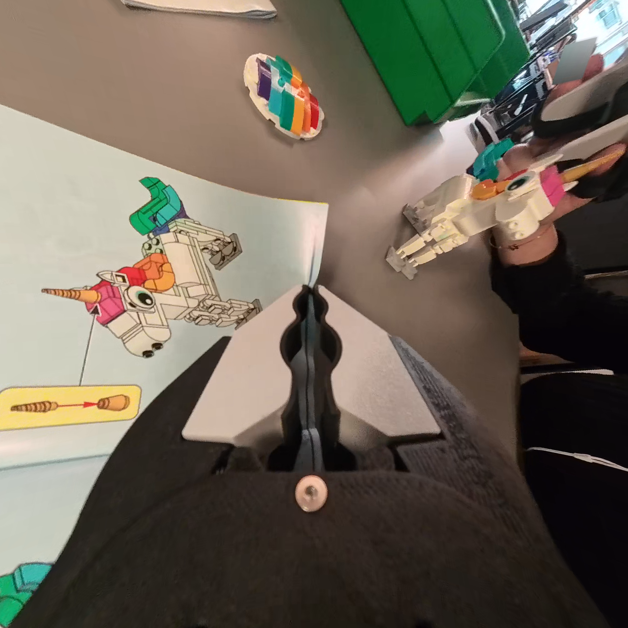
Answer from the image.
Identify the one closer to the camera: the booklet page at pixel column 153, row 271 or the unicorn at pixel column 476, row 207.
booklet page
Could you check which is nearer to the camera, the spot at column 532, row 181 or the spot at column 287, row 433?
spot at column 287, row 433
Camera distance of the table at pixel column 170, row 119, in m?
0.138
